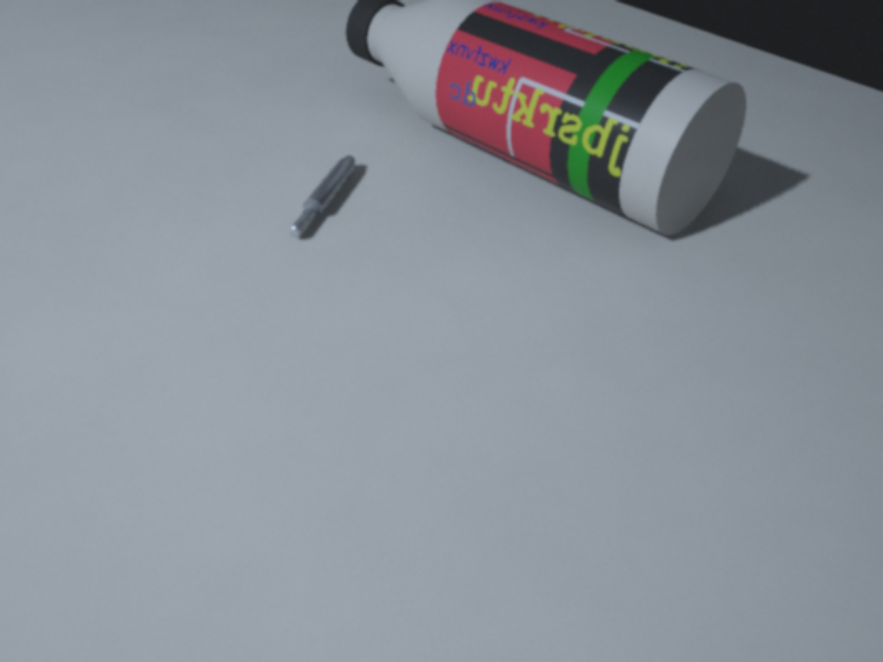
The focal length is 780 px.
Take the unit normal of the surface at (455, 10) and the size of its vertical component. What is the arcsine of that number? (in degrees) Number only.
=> 65
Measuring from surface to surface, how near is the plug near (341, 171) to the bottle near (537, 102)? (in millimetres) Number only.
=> 41
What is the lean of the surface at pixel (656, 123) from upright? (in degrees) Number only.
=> 37
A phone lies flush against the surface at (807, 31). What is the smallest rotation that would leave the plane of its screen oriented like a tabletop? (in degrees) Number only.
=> 90
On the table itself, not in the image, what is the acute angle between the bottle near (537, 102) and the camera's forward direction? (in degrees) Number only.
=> 50
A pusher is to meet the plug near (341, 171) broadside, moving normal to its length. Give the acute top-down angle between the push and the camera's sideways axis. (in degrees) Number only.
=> 10
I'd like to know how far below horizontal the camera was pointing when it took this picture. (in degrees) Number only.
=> 38
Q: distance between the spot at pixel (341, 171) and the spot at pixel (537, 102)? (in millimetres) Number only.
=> 78
